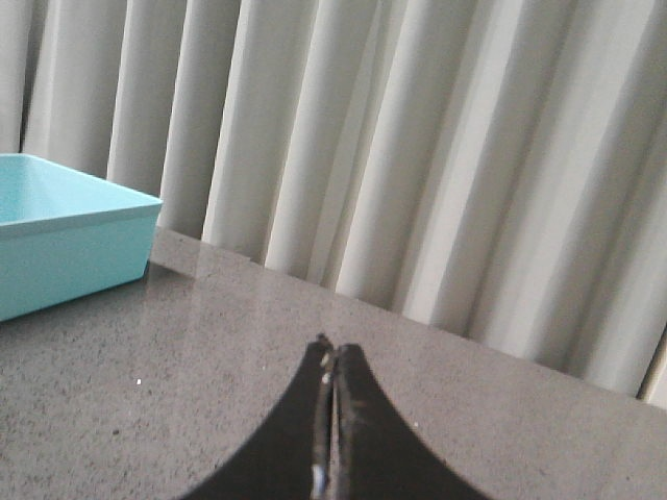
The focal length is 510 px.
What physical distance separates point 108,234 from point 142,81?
1.224ft

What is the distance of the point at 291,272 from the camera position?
767 mm

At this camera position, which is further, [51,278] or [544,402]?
[544,402]

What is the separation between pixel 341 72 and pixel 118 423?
19.86 inches

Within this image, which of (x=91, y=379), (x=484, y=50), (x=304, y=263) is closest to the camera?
(x=91, y=379)

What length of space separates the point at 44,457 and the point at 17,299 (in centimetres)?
19.9

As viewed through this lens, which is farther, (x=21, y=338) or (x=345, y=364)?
(x=21, y=338)

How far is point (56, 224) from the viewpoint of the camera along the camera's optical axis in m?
0.482

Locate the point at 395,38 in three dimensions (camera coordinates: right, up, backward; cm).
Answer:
(7.5, 25.9, -66.0)

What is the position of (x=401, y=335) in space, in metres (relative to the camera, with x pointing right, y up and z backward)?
(0.080, -0.120, -0.634)

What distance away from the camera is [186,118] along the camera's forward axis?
2.583 ft

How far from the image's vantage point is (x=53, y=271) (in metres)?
0.500

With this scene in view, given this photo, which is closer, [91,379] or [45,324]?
[91,379]

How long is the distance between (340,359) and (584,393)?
1.930 ft

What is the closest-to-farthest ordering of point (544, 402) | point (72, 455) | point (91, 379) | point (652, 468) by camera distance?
point (72, 455) < point (91, 379) < point (652, 468) < point (544, 402)

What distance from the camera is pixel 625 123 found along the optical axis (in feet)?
1.897

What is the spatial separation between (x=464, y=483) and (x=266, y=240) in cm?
74.9

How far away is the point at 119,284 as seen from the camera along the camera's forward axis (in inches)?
23.43

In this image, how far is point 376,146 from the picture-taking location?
0.678 metres

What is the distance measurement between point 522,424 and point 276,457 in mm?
492

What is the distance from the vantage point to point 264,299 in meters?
0.649

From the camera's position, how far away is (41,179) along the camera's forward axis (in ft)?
2.218

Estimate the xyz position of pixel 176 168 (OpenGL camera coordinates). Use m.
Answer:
(-0.255, 0.112, -0.811)
